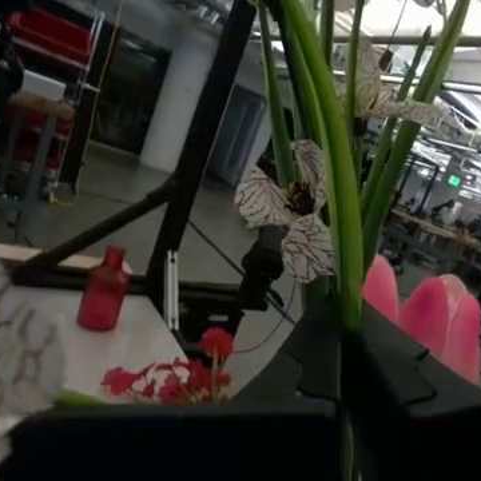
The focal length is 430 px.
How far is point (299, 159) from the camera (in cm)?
10.8
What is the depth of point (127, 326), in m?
0.709
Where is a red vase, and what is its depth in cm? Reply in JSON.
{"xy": [106, 291], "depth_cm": 65.4}
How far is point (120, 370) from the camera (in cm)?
54.4
